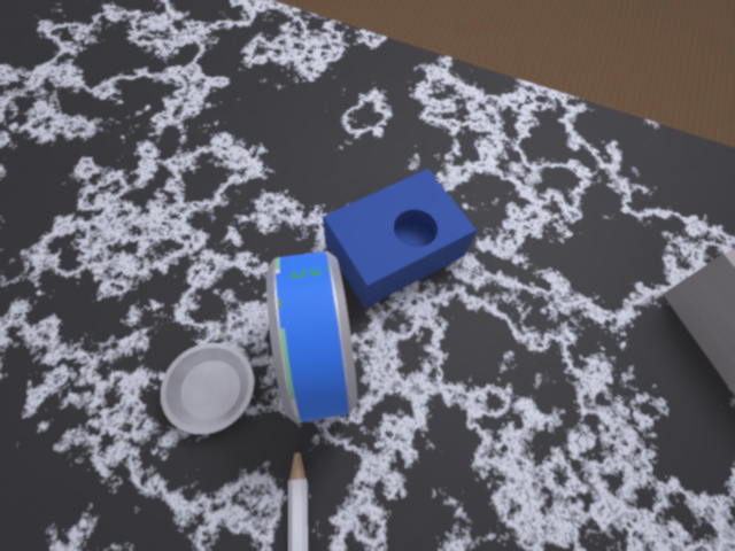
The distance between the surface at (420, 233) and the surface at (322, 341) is 12.8 centimetres.
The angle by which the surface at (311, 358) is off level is 33 degrees.
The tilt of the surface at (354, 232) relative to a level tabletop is 0 degrees.
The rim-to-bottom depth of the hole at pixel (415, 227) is 1.6 centimetres.
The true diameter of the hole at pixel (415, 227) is 2.7 centimetres.
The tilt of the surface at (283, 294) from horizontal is 9 degrees.
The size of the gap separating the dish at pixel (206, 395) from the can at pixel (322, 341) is 2.0 centimetres.
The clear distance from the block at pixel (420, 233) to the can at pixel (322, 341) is 1.2 centimetres.
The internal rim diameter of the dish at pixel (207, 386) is 4.6 centimetres.
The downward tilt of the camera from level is 64 degrees.
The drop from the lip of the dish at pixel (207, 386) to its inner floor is 0.7 centimetres.
